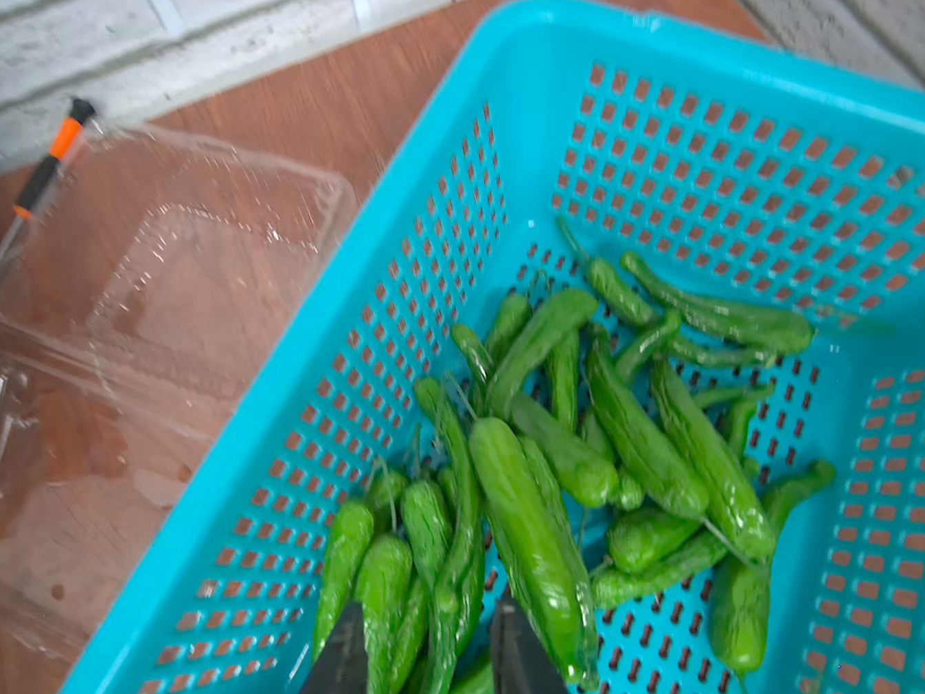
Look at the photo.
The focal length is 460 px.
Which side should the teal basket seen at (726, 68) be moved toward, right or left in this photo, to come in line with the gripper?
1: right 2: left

2

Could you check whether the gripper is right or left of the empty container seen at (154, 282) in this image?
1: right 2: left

1

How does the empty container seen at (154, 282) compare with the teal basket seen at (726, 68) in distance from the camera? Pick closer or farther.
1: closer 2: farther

2

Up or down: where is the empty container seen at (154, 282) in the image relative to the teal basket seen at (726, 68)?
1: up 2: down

2

